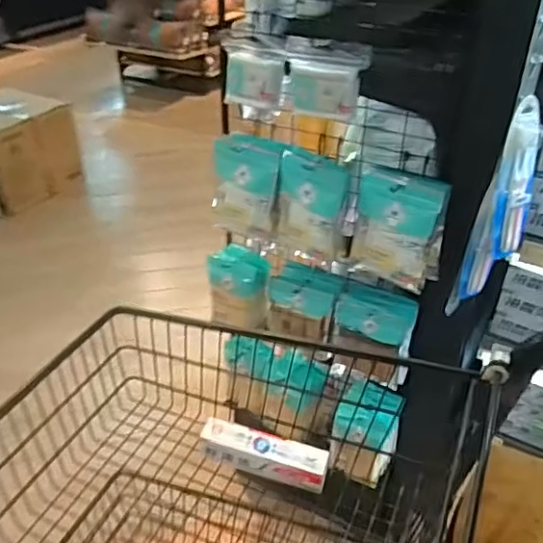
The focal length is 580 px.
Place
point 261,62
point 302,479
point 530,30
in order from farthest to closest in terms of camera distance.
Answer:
point 261,62
point 302,479
point 530,30

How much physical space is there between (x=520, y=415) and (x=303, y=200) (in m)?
0.612

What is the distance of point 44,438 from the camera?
30.25 inches

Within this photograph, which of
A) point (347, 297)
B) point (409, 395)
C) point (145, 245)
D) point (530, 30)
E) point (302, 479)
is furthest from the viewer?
point (145, 245)

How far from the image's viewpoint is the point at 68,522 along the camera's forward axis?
774 mm

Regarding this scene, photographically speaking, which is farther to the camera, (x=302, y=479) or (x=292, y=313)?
(x=292, y=313)

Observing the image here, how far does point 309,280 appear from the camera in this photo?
1094 millimetres

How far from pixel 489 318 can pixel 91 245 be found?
216.5 cm

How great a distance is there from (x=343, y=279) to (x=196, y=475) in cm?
43.3

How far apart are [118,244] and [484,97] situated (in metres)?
2.270

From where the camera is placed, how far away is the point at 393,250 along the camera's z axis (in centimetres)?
91.9

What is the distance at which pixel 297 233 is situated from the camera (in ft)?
3.329

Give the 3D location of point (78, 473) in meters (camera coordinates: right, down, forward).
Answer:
(-0.275, 0.287, 0.819)

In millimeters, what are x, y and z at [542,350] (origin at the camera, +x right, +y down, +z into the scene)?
(306, 90, 655)

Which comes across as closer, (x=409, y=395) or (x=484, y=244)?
(x=484, y=244)

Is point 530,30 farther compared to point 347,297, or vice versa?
point 347,297

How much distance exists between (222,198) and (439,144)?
15.18 inches

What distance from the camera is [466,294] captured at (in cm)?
96.2

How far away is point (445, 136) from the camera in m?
0.867

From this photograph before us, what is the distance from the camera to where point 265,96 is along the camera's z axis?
92.8cm

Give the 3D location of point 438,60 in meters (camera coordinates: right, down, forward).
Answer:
(0.236, -0.298, 0.822)

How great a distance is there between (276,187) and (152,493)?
51.8cm

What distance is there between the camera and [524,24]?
0.724 meters
